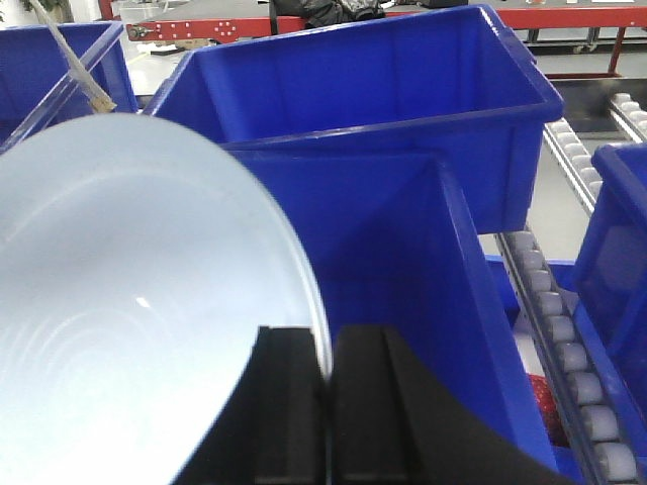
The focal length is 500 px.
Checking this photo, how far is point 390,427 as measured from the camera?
0.266 feet

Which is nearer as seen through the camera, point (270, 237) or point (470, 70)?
point (270, 237)

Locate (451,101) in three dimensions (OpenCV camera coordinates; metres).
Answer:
(0.204, -0.199, 0.802)

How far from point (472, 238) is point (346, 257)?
19.3cm

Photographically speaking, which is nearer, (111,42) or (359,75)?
(359,75)

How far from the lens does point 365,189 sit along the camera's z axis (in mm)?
511

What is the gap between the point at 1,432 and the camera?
0.159 m

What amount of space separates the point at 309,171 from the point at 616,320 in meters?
0.331

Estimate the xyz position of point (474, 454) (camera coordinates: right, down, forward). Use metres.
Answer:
(0.021, 0.032, 0.069)

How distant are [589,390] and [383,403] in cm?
45.0

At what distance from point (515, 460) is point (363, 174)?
44.2 centimetres

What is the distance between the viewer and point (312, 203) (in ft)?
1.716

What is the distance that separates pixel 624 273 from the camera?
0.467 m

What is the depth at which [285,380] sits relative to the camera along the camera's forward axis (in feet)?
0.297

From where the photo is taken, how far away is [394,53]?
788 millimetres

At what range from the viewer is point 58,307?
0.532 feet

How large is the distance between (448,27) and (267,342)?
77.4cm

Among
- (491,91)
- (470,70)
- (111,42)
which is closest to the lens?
(491,91)

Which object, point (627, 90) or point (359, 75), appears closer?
point (359, 75)

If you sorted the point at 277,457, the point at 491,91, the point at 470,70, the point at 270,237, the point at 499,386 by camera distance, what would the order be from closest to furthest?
1. the point at 277,457
2. the point at 270,237
3. the point at 499,386
4. the point at 491,91
5. the point at 470,70

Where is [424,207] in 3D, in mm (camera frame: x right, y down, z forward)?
(104, -19, 518)

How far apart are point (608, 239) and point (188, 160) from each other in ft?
1.557

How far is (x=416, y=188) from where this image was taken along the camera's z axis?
510mm
